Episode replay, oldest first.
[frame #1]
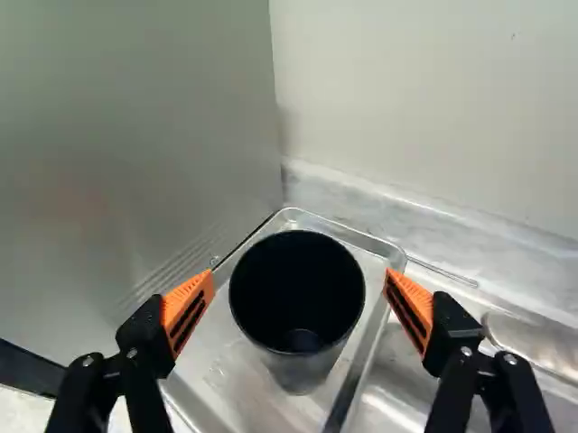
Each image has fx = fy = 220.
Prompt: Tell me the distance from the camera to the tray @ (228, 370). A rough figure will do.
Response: 10 in

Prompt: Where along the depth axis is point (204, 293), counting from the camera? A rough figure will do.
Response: 6 in

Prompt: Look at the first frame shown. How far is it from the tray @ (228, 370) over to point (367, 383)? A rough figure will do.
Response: 6 in

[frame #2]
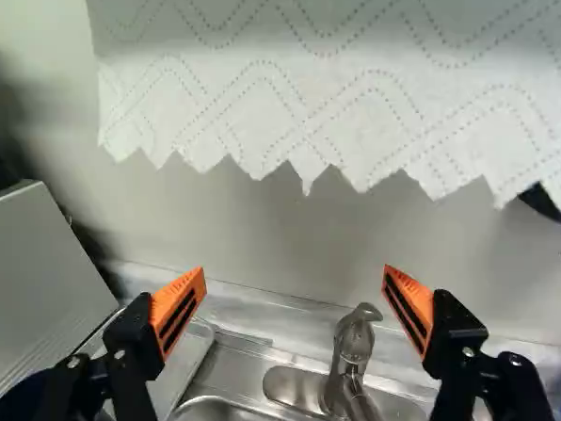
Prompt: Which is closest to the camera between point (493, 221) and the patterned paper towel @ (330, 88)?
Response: the patterned paper towel @ (330, 88)

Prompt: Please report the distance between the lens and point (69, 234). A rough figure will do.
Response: 15 in

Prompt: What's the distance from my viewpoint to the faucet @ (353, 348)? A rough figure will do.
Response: 10 in

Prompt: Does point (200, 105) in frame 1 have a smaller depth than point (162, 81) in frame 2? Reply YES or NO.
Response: NO

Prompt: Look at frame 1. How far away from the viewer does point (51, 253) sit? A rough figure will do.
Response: 6 in

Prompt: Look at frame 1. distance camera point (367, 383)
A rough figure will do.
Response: 9 in

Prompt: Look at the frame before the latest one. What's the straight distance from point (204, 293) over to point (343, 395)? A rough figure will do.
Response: 7 in

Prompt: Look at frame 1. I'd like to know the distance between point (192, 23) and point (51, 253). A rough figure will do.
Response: 8 in

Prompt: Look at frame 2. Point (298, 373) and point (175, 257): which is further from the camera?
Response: point (175, 257)

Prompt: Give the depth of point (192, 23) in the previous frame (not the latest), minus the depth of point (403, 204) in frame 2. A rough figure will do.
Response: -4 in

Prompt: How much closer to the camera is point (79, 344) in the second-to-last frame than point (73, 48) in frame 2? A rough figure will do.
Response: 5 in

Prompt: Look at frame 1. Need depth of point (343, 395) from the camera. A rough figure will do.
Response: 9 in

